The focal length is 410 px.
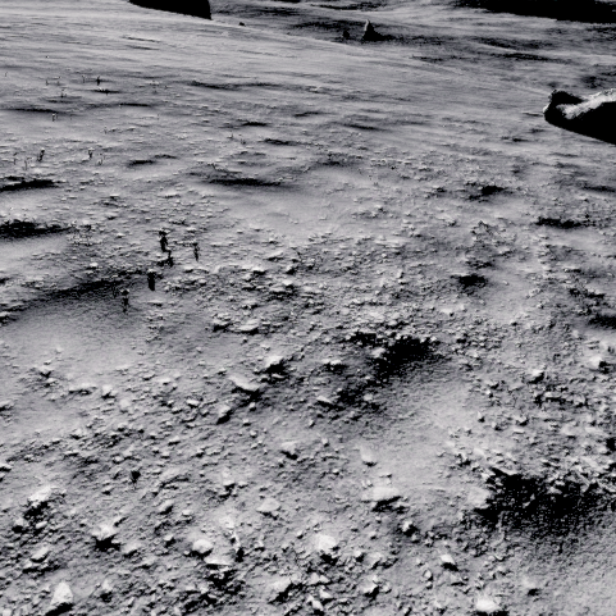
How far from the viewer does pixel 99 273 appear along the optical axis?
10.0ft

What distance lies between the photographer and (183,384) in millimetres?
2355

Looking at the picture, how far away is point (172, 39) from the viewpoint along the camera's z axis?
16925 millimetres

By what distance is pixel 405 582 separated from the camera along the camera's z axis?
5.81 ft

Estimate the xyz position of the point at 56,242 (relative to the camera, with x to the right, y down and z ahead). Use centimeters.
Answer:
(-211, -56, 330)

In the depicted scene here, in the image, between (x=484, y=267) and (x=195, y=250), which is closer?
(x=195, y=250)

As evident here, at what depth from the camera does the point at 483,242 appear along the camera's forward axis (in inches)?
173

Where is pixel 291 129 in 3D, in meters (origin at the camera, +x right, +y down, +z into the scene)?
(-0.30, -3.20, 7.05)

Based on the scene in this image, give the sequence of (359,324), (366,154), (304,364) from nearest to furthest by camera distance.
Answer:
(304,364), (359,324), (366,154)

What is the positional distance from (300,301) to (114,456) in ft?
5.30

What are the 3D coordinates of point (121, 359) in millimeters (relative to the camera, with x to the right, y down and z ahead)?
(-1124, 298, 2442)

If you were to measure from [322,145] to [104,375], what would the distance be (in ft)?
17.8

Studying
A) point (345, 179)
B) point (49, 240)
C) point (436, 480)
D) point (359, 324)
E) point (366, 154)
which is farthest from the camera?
point (366, 154)

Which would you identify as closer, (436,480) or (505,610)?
(505,610)

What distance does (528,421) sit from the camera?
2.53 meters

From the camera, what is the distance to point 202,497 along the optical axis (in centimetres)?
189

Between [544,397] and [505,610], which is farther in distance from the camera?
[544,397]

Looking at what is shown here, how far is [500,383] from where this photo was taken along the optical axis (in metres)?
2.75

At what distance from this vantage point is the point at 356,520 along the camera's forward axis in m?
1.93

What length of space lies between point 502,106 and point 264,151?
33.3ft

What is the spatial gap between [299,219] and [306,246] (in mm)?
569

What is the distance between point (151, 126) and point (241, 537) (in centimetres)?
630

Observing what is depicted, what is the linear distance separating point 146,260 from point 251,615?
2.51 metres
